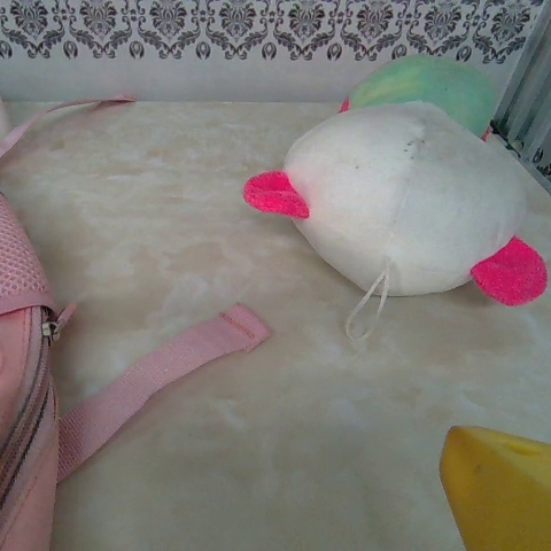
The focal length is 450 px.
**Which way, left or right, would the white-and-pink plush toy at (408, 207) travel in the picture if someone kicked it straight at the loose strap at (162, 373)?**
Left.

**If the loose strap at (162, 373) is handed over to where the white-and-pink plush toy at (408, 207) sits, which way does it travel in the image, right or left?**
Right.

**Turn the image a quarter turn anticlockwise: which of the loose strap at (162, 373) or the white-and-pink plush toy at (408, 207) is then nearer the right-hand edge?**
The loose strap.

